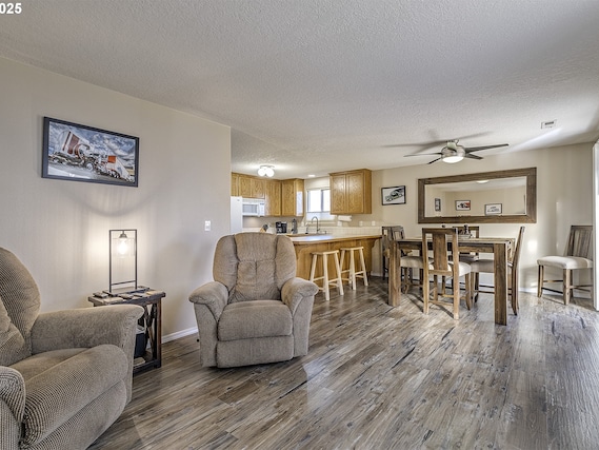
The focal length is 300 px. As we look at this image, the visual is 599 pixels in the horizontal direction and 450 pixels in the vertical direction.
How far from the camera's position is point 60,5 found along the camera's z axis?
1616mm

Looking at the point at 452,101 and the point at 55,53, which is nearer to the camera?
the point at 55,53

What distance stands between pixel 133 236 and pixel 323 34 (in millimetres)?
2286

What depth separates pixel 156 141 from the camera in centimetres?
293

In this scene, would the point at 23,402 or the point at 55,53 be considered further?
the point at 55,53

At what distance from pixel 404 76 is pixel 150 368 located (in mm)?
2996

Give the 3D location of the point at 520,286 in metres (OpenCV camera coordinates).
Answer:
(3.59, 0.99, 4.74)

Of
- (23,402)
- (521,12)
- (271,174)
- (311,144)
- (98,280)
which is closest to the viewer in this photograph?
(23,402)

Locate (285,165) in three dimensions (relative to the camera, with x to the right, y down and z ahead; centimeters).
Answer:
(-26, -115, 587)

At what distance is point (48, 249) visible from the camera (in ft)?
7.62

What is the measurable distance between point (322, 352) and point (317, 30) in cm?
242

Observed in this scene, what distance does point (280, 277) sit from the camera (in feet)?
9.35

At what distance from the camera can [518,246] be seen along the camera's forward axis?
3637 millimetres

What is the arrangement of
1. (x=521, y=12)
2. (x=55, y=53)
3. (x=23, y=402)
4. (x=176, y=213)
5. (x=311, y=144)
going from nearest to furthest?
(x=23, y=402) → (x=521, y=12) → (x=55, y=53) → (x=176, y=213) → (x=311, y=144)

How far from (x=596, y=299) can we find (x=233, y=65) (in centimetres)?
489

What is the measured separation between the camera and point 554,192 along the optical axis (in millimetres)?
4441

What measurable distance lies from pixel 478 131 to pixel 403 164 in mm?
2074

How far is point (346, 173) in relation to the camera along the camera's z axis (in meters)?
6.45

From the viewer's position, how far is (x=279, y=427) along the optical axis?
1667 mm

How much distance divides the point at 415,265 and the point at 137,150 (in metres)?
3.55

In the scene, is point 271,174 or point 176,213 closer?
point 176,213

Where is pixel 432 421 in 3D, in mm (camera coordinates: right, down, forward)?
(757, 1114, 1684)

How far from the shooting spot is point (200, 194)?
3293 mm
